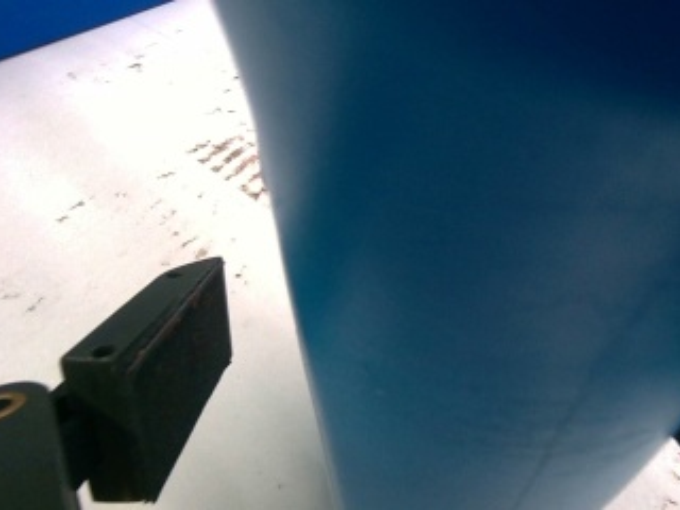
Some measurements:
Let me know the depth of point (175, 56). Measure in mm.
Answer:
About 342 millimeters.
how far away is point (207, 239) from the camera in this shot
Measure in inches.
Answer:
About 8.6 inches.
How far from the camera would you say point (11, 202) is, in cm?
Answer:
About 24.3 centimeters.
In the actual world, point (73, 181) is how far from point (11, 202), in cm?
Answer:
About 2.9 centimeters.
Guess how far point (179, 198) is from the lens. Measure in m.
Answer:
About 0.239 meters.
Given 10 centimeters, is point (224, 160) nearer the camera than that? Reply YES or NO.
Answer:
NO.
